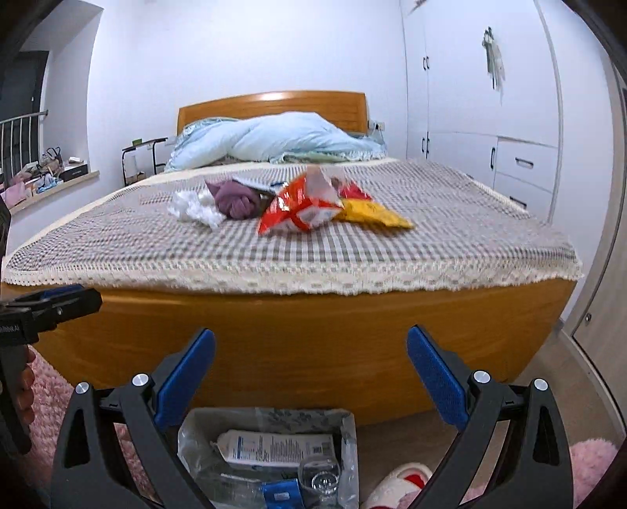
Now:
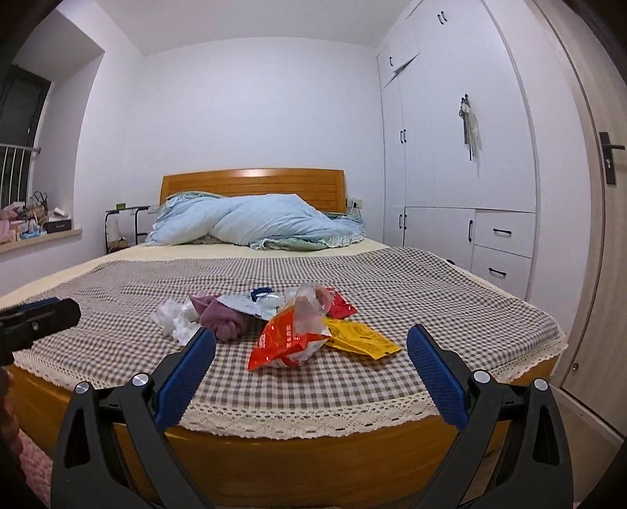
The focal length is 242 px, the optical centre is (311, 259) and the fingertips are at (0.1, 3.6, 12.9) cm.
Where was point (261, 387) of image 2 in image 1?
[269, 245]
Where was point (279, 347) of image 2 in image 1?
[290, 209]
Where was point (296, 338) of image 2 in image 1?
[306, 198]
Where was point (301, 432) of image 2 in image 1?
[306, 286]
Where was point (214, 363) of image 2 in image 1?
[225, 233]
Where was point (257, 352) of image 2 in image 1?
[268, 217]
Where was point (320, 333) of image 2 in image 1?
[332, 203]
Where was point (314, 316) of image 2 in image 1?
[326, 188]
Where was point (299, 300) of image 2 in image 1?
[312, 171]
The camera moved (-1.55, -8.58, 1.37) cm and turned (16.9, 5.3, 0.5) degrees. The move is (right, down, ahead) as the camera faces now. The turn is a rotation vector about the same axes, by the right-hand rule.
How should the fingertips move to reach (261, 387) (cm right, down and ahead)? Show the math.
Match in image 1: (269, 245)
Lens distortion: too large to triangulate
Depth by eye ≈ 25.1 cm
Right of the camera ≈ -5.8 cm
Down from the camera ≈ 15.0 cm
From the fingertips = (right, down, depth) - fingertips = (-5.8, 15.0, 25.1) - (0.1, 3.6, 12.9) = (-5.9, 11.4, 12.2) cm
Between the fingers? no
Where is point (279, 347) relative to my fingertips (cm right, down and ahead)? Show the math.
Match in image 1: (290, 209)
Lens distortion: too large to triangulate
Depth by eye ≈ 30.0 cm
Right of the camera ≈ -4.3 cm
Down from the camera ≈ 11.5 cm
From the fingertips = (right, down, depth) - fingertips = (-4.3, 11.5, 30.0) - (0.1, 3.6, 12.9) = (-4.4, 7.9, 17.1) cm
Between the fingers? no
